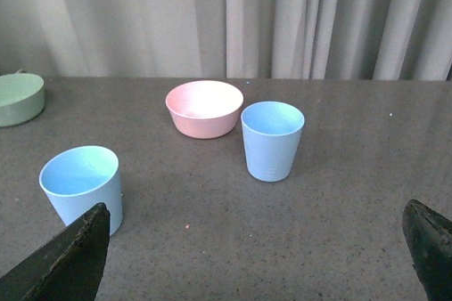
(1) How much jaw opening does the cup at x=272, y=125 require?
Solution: Probably around 66 mm.
